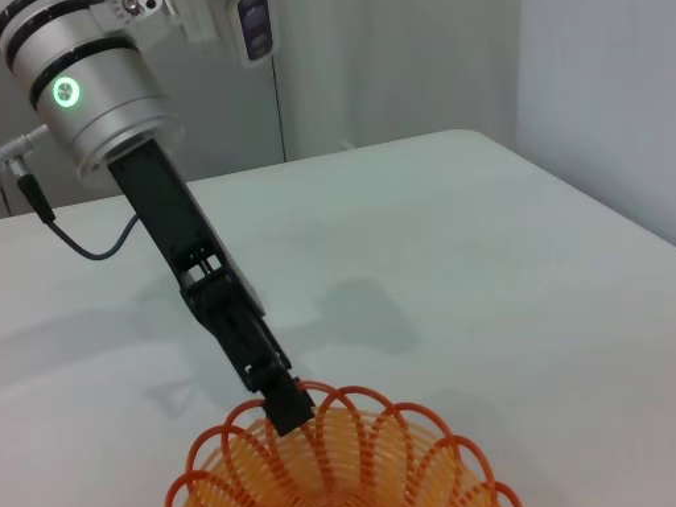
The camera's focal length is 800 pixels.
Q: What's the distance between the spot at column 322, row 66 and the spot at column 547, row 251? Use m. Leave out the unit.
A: 1.122
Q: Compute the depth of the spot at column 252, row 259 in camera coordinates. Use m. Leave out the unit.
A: 0.630
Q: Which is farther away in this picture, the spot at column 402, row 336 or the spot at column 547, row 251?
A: spot at column 547, row 251
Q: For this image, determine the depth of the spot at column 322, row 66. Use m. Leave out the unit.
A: 1.657
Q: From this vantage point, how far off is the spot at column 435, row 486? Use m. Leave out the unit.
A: 0.360
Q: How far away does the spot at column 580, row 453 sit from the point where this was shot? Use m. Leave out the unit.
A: 0.427
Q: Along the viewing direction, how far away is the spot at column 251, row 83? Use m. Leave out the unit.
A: 2.043
